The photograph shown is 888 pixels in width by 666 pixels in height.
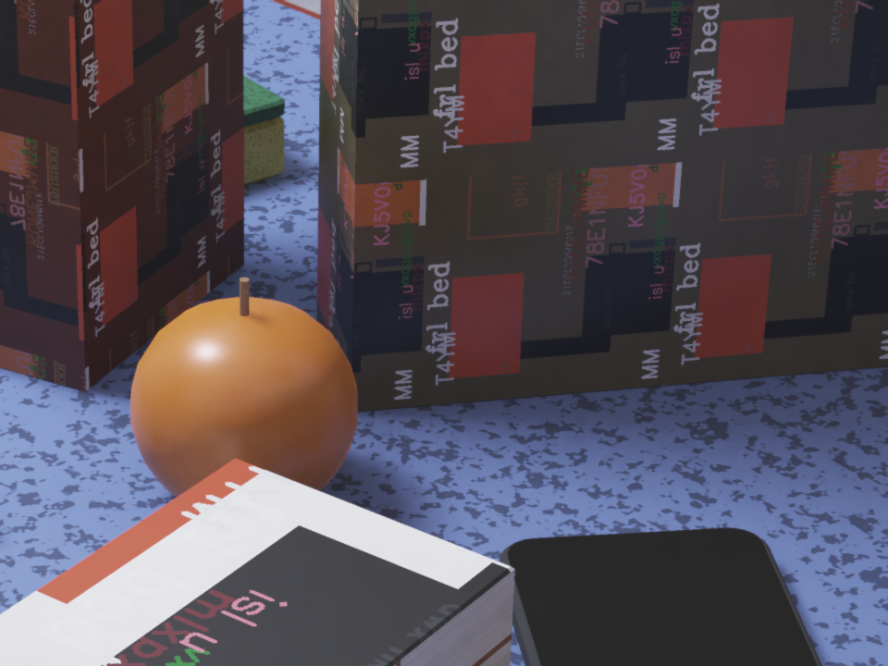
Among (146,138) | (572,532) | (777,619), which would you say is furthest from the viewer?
(146,138)

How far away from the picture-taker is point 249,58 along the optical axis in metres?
1.072

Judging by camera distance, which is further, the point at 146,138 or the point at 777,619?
the point at 146,138

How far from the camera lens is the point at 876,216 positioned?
86.0cm

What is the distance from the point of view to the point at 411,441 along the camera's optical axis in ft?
2.757

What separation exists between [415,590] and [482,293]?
156 millimetres

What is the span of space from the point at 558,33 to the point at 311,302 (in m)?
0.142

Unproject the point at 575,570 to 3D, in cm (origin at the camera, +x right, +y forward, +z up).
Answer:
(3.4, 77.0, -6.1)

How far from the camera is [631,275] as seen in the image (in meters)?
0.851

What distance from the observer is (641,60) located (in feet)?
2.689

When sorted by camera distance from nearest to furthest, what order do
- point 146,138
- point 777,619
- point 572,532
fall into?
point 777,619, point 572,532, point 146,138

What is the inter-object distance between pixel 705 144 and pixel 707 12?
4.0cm

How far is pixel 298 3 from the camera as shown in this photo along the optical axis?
3016 millimetres

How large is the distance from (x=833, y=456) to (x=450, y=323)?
11.3 cm

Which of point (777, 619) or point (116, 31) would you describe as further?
point (116, 31)

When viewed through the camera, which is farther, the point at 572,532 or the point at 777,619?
the point at 572,532

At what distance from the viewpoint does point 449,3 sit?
79.9cm

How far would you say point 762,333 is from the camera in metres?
0.870

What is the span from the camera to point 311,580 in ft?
2.325

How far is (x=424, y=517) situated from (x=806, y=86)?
161 millimetres

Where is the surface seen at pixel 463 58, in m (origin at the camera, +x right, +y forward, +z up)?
(0.005, 0.808, 0.073)

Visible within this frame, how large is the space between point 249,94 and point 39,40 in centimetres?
17.2

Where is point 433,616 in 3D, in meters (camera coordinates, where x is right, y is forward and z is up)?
(-0.002, 0.697, -0.066)
